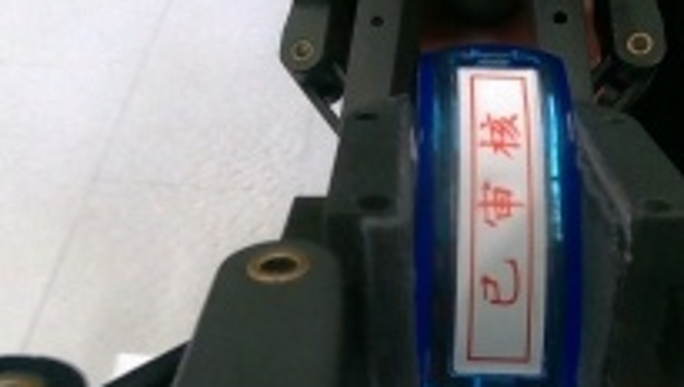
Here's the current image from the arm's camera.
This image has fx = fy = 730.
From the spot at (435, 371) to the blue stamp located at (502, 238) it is 1 inch.
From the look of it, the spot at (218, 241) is 12 inches from the camera.
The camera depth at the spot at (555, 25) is 6 inches.
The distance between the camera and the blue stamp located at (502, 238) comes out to 4 inches.
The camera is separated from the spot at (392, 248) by 3 inches.
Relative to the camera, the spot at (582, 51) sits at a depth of 6 inches.
